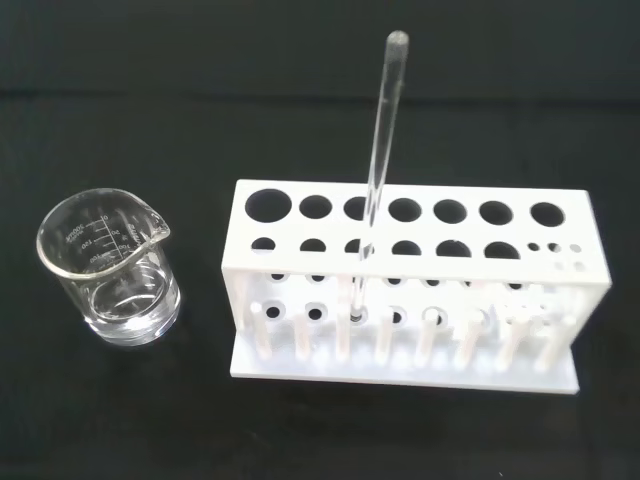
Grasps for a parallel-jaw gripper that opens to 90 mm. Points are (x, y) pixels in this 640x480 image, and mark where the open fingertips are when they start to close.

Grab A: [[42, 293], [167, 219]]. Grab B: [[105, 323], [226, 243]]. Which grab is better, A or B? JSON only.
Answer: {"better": "A", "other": "slips"}

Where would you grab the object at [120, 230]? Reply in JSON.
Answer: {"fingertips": [[42, 289], [179, 228]]}

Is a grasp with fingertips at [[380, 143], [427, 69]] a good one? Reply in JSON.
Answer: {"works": true}

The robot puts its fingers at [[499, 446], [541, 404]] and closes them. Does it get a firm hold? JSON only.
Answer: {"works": false, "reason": "misses"}

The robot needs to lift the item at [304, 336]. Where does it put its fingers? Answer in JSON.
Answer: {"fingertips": [[407, 126], [408, 75]]}

